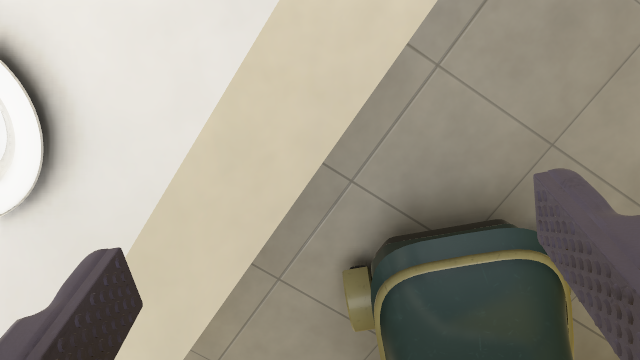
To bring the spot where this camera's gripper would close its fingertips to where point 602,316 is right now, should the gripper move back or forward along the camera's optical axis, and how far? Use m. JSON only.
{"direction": "back", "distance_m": 0.041}

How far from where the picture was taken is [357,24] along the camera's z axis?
0.986 ft

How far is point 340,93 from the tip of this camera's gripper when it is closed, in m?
0.177

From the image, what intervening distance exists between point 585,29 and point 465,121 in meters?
0.280

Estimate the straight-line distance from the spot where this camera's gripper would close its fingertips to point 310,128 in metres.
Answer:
0.179

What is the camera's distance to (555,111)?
113.3 centimetres

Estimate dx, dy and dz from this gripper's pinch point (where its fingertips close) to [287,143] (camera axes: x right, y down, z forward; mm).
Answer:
(-21, -39, 176)

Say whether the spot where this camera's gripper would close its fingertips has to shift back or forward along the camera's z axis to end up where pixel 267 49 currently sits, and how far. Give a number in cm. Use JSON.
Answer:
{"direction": "forward", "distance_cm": 15.5}

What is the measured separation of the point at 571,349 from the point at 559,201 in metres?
1.027

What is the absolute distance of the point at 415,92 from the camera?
1.125 meters

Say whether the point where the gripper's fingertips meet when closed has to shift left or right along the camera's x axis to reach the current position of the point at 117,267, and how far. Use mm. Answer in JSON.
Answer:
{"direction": "left", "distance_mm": 56}

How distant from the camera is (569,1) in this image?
1050 mm

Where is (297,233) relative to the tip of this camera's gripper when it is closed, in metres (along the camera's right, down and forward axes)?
(-0.052, 0.103, 1.104)

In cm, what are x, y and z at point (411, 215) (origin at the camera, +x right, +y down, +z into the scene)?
(20.2, 7.8, 123.1)

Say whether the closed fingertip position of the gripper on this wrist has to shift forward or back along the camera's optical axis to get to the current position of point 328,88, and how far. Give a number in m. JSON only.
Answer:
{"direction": "forward", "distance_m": 0.163}

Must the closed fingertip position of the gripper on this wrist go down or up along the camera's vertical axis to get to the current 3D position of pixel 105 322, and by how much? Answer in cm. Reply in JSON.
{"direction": "down", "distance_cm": 1.8}

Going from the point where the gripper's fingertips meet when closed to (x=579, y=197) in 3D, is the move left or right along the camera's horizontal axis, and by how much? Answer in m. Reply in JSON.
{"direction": "right", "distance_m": 0.056}

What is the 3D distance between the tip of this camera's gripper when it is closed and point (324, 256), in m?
1.136

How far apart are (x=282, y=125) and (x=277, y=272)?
1.007 meters

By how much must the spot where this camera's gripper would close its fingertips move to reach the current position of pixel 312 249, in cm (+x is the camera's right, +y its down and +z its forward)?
(-1.9, 14.1, 111.9)
